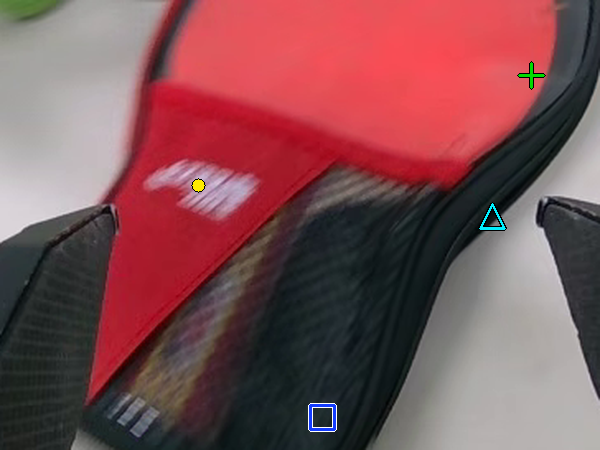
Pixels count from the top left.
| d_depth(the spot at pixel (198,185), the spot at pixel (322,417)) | 32 mm |
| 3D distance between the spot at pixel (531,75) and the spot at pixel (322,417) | 133 mm |
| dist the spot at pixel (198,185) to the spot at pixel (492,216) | 96 mm |
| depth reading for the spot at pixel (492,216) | 209 mm |
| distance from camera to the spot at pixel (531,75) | 224 mm |
